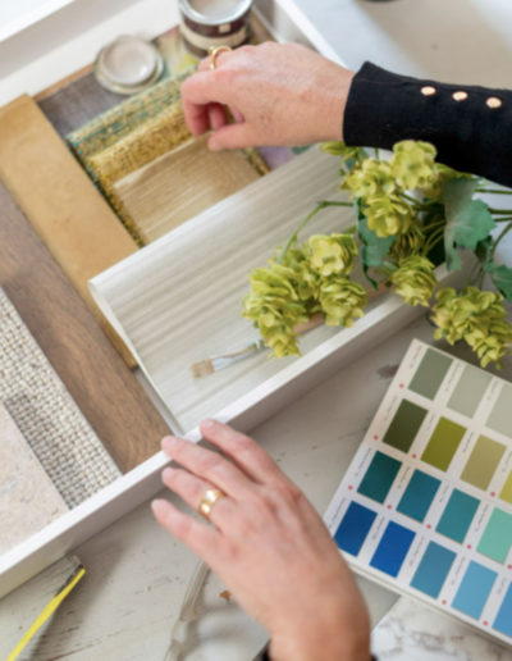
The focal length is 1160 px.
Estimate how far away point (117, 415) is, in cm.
91.8
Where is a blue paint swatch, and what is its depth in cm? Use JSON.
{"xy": [474, 589], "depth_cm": 87.0}
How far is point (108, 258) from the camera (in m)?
0.951
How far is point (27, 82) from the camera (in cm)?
101.0
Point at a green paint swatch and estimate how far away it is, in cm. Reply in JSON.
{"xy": [405, 425], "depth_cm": 90.6}
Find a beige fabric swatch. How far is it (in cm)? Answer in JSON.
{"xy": [181, 186], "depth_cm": 97.5}
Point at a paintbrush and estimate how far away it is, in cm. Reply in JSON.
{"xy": [260, 343], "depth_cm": 90.7}
